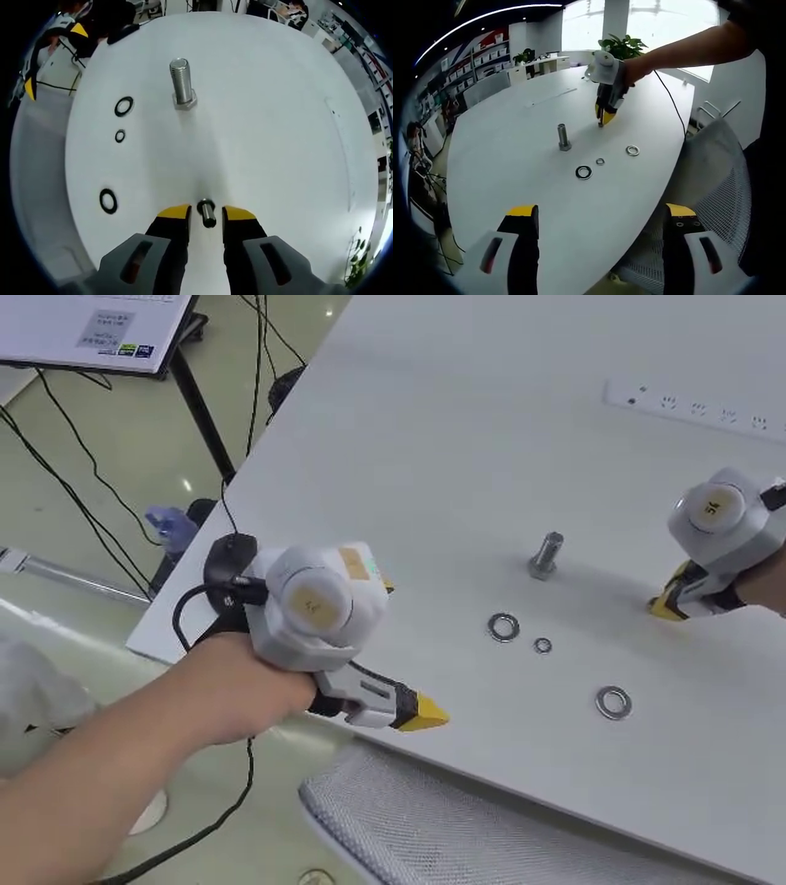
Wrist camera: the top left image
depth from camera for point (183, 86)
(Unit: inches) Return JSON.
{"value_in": 5.0}

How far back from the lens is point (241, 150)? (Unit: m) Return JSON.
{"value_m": 0.151}

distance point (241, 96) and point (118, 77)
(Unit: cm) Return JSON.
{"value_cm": 21.8}

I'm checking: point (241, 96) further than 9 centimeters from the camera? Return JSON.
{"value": true}

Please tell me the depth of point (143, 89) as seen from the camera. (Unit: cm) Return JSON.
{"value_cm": 16.9}

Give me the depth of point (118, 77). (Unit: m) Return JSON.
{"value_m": 0.177}

